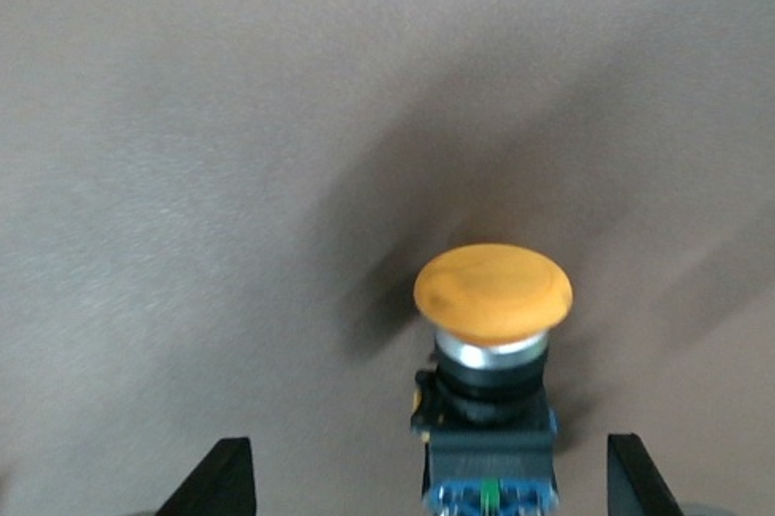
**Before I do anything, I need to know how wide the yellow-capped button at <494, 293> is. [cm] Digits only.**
3.9

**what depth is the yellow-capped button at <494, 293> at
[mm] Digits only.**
149

